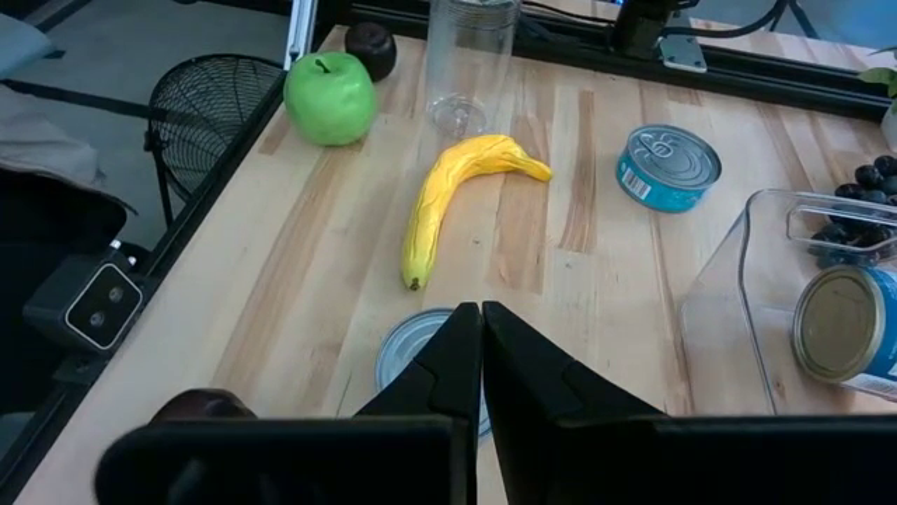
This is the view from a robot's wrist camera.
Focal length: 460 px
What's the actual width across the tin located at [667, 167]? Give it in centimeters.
About 7.7 centimeters

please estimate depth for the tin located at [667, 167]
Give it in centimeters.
About 40.2 centimeters

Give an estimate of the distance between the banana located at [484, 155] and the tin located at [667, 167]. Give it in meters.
About 0.164 meters

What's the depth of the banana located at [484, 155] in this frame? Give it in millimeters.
About 395 millimeters

